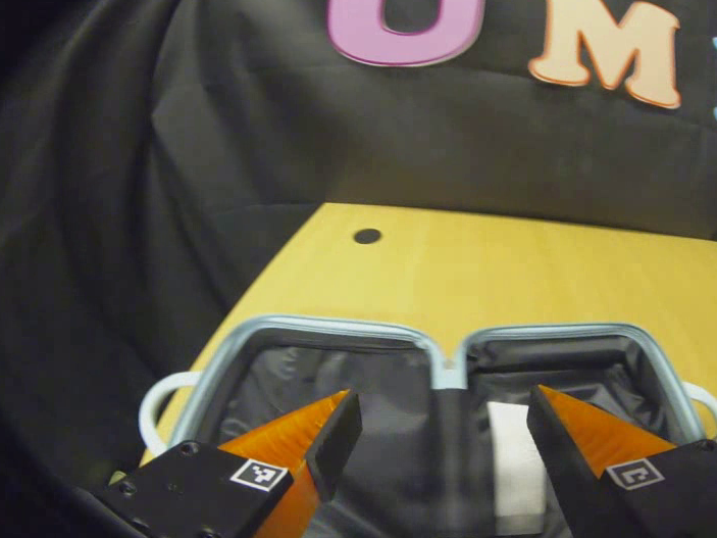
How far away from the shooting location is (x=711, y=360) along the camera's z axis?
0.23 meters

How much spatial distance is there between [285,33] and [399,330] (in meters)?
0.60

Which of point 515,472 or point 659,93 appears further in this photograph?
point 659,93

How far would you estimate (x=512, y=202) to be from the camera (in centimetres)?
58.5

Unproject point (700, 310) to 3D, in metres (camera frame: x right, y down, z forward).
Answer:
(0.543, 0.088, 0.306)

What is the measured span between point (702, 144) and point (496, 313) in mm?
632

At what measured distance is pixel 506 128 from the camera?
0.48m

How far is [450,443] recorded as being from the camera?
0.21 m

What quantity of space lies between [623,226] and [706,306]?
11.57 inches

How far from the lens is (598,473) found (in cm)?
5.4

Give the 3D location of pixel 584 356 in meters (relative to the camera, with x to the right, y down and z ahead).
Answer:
(0.229, 0.109, 0.269)

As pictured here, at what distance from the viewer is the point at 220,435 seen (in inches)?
9.93

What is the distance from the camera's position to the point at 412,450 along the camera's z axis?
225 mm

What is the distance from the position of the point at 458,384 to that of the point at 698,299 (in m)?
0.49

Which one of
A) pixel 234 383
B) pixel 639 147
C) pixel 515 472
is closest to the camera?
pixel 515 472

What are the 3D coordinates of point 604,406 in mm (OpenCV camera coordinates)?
(238, 168, 235)

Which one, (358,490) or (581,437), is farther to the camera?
(358,490)

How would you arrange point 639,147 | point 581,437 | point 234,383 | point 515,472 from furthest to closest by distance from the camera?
point 639,147
point 234,383
point 515,472
point 581,437

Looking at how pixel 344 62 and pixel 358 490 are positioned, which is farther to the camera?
pixel 344 62

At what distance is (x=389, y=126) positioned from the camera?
54.3 centimetres

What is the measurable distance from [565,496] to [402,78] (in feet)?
2.00

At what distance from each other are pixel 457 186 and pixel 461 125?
5.56 inches

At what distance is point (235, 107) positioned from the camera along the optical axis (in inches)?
22.55
